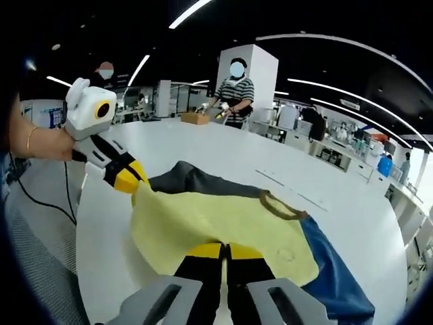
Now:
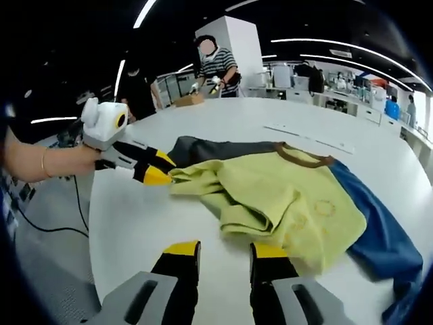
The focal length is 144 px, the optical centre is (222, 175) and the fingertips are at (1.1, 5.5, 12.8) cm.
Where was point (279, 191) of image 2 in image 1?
[250, 234]
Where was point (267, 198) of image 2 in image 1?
[238, 238]
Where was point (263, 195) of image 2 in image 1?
[235, 234]
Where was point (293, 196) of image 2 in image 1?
[262, 240]
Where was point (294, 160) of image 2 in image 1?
[272, 210]
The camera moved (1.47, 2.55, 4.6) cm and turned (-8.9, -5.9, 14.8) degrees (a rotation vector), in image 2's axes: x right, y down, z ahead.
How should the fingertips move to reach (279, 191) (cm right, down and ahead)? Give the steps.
Match in image 1: (250, 234)
Lens distortion: too large to triangulate
Depth ≈ 17.6 cm
Right of the camera ≈ 7.4 cm
Down from the camera ≈ 2.2 cm
Offset = (right, down, depth) - fingertips = (7.4, 2.2, 17.6) - (1.1, 5.5, 12.8) = (6.3, -3.3, 4.8) cm
Is that point where the fingertips would close? no
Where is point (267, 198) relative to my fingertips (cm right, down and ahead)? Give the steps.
Match in image 1: (238, 238)
Lens distortion: small
Without the rotation = (238, 238) rotated by (8.9, 5.9, -14.8) degrees = (264, 206)
Disparity in y = 206 - 198 = 8 px, too small to triangulate
Depth ≈ 17.1 cm
Right of the camera ≈ 5.7 cm
Down from the camera ≈ 2.9 cm
Offset = (right, down, depth) - fingertips = (5.7, 2.9, 17.1) - (1.1, 5.5, 12.8) = (4.6, -2.6, 4.3) cm
Is that point where the fingertips would close? no
